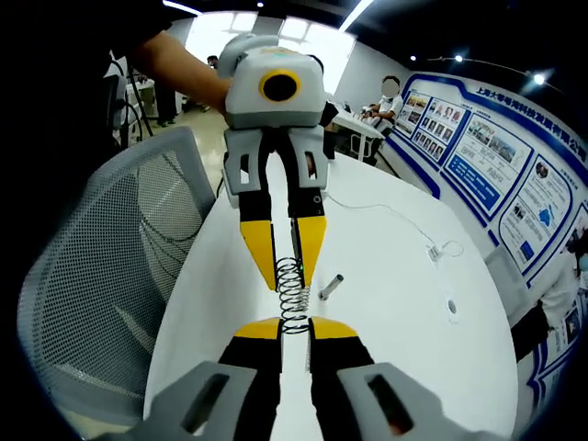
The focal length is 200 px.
Depth ordering question: point (333, 216) in front of point (386, 341) relative to the camera? (Y/N) Answer: N
Depth ordering question: point (333, 262) in front of point (306, 77) relative to the camera? (Y/N) Answer: N
Depth ordering question: point (181, 257) in front of point (333, 215) relative to the camera? (Y/N) Answer: Y
So how far away from us is point (299, 370) in this picture, in mm? Answer: 196
How long would a straight line from point (306, 77) to point (299, 370) be, in mm? Answer: 297
